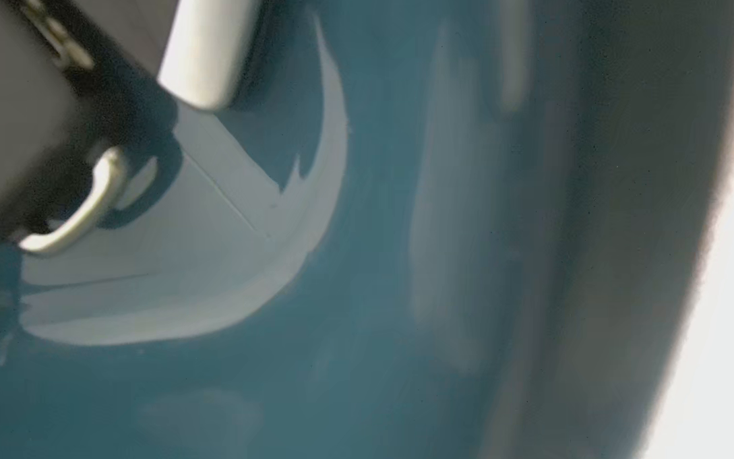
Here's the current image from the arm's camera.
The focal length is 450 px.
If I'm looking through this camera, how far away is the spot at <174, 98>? ~70 mm
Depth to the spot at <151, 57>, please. ~65 mm
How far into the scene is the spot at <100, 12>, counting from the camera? ~64 mm
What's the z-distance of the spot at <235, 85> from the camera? ~67 mm
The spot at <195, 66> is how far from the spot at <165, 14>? ~7 mm
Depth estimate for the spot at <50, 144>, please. ~65 mm
